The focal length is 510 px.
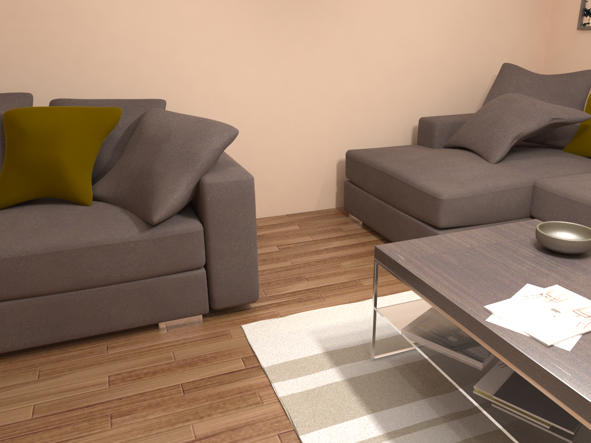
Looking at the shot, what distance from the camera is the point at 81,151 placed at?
2613 millimetres

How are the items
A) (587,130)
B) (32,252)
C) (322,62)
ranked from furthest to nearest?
1. (322,62)
2. (587,130)
3. (32,252)

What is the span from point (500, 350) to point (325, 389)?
85 centimetres

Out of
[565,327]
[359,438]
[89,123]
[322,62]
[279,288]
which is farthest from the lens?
[322,62]

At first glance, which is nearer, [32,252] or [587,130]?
[32,252]

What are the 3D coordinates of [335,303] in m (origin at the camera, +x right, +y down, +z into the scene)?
(0.22, 0.45, 2.80)

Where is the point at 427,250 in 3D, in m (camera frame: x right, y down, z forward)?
(0.53, 0.12, 2.07)

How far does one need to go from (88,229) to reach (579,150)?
319cm

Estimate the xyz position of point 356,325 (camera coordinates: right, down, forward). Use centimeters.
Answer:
(31, 52, 258)

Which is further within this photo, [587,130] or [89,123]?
[587,130]

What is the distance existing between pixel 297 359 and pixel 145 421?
70cm

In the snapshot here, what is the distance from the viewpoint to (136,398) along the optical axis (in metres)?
2.08

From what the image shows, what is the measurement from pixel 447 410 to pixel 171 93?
2721 mm

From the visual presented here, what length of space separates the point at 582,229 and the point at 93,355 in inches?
86.6

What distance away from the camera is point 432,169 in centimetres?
326

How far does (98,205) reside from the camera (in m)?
2.61

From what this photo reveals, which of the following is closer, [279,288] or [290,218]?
[279,288]

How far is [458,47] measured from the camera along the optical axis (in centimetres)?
430

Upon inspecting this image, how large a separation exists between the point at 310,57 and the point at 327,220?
126 centimetres

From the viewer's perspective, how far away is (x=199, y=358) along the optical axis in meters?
2.34

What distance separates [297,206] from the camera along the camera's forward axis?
4.23 m

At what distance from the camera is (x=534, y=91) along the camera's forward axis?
3763 millimetres

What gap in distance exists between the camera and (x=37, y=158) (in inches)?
101
